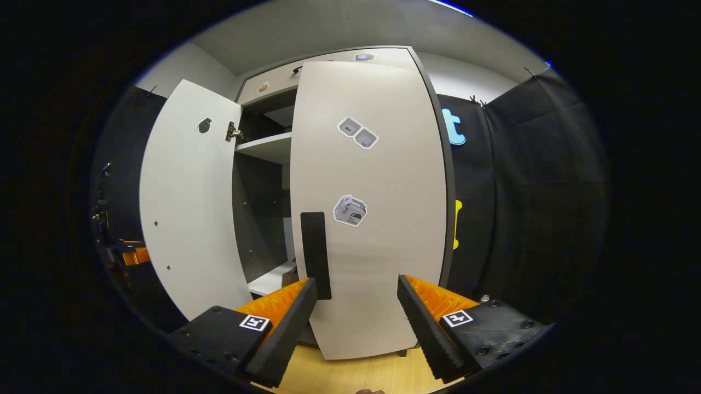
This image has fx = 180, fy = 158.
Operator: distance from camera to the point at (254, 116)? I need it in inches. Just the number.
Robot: 17.2
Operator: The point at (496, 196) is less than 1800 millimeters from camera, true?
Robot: yes
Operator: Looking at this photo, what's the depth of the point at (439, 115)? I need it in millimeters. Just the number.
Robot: 270
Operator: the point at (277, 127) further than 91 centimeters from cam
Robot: no
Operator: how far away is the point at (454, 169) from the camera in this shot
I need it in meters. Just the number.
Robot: 0.858
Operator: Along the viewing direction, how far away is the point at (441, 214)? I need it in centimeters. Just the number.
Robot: 27.1
